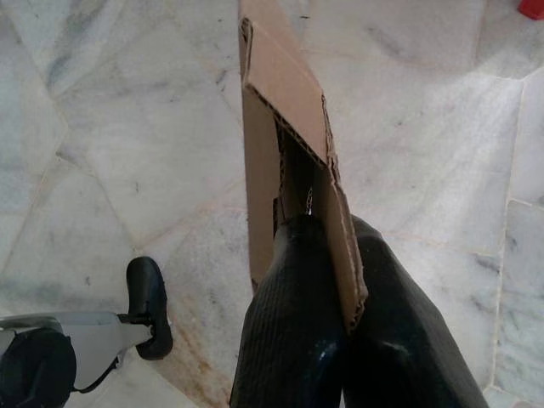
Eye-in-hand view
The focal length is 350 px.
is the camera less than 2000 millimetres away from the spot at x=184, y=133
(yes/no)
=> yes
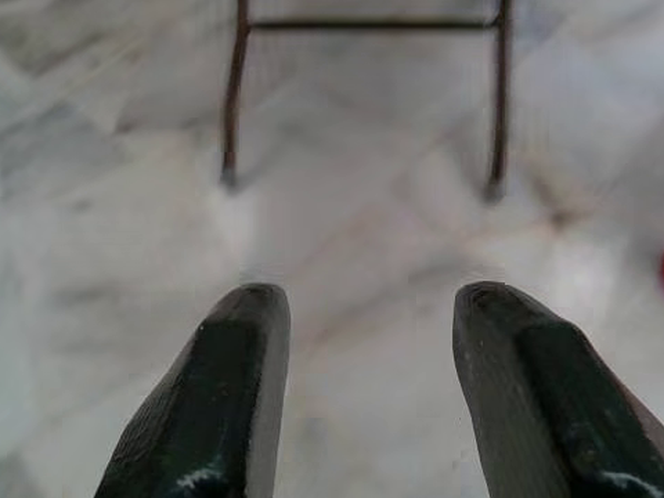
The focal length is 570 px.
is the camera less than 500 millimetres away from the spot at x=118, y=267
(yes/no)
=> no
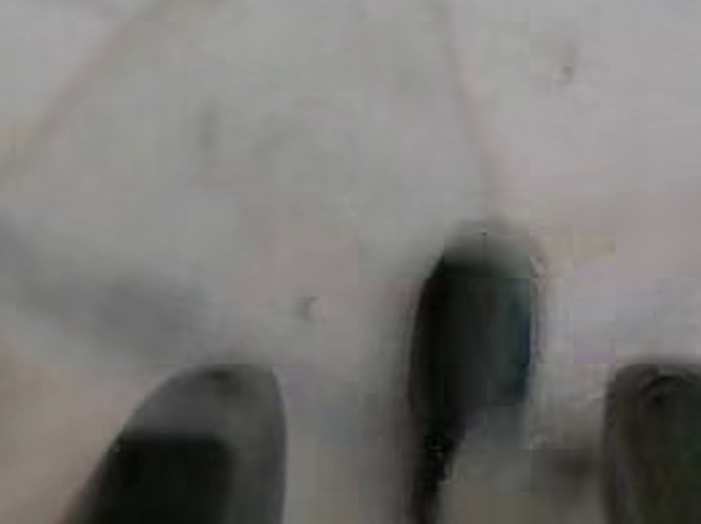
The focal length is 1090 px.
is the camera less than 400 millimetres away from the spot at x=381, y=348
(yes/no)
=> no
